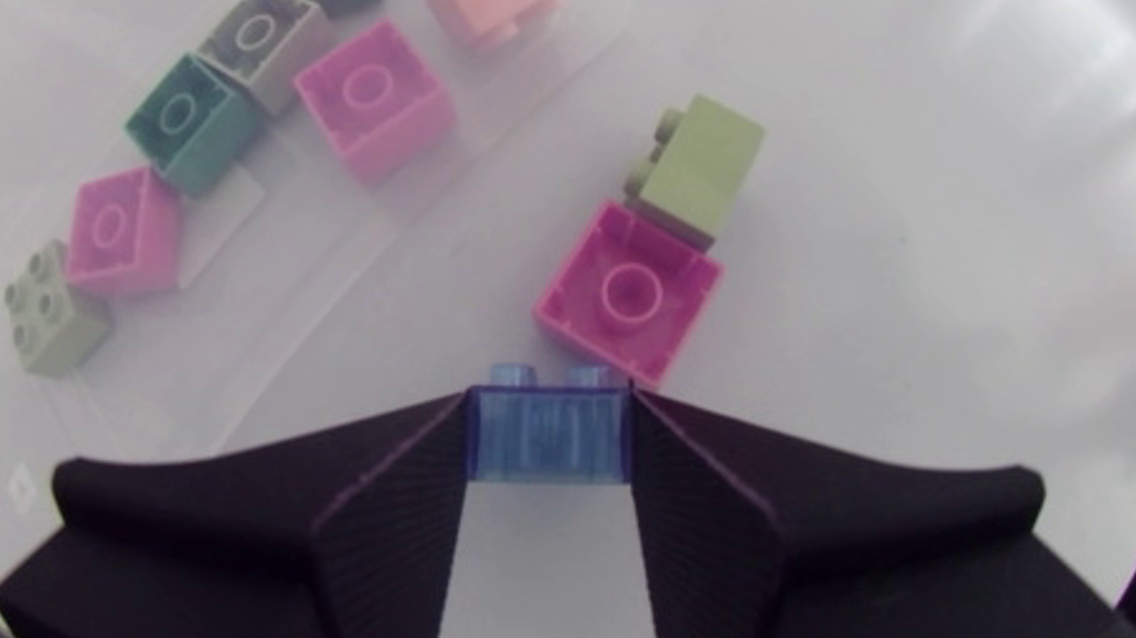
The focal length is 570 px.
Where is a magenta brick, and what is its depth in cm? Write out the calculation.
Pixel: (624, 301)
Edge pixels: (567, 258), (689, 331)
Apparent size = sqrt((689 - 567)^2 + (331 - 258)^2) = 142 px
Actual size ≈ 3.2 cm
Distance from the camera = focal length * actual size / apparent size = 570 * 3.2 / 142 = 12.8 cm
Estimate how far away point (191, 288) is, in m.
0.145
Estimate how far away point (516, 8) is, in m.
0.133
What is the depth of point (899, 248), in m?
0.144
